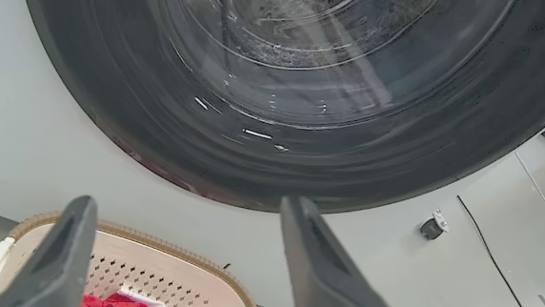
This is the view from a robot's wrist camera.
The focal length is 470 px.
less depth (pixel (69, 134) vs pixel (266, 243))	pixel (69, 134)
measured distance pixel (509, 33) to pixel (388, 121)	12 cm
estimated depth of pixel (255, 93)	47 cm
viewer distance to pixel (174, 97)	43 cm
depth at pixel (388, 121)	50 cm
